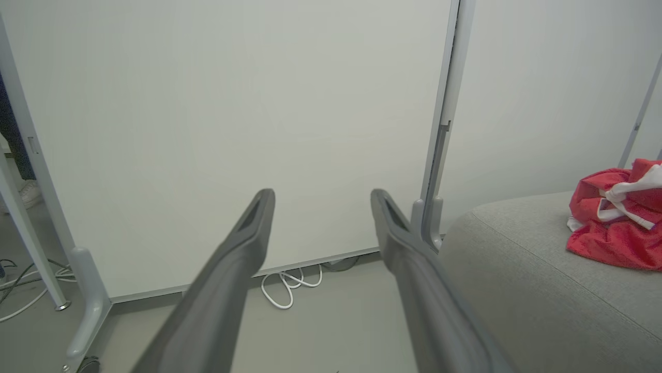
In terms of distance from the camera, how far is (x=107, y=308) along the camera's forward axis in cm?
62.8

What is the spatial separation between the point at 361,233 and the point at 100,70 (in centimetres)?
77.0

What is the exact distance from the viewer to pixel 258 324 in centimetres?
67.7

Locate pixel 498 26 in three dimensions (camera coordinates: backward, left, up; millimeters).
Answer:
(-714, -487, 443)

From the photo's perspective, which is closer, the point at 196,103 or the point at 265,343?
the point at 196,103

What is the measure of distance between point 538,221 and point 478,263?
145mm

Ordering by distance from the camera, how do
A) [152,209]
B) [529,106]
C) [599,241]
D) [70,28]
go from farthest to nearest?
1. [529,106]
2. [152,209]
3. [70,28]
4. [599,241]

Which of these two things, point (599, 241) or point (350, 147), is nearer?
point (599, 241)

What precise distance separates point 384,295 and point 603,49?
3.936 feet

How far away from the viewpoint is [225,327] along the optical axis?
6.2cm

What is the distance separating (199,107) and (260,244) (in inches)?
22.66

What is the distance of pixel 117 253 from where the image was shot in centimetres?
61.1

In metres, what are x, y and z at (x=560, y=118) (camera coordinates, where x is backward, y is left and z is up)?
(-0.930, -0.874, 0.227)

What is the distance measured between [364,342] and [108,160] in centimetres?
74.0

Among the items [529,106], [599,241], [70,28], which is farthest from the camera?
[529,106]

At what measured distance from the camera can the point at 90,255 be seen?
592mm

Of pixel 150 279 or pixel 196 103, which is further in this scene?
pixel 150 279

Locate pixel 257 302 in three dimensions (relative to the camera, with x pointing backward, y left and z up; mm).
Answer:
(-744, 218, -369)

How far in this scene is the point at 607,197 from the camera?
392mm

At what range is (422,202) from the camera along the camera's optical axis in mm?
864

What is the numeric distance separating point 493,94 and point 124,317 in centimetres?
128.3

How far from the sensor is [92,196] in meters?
0.55

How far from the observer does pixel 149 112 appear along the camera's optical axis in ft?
1.74
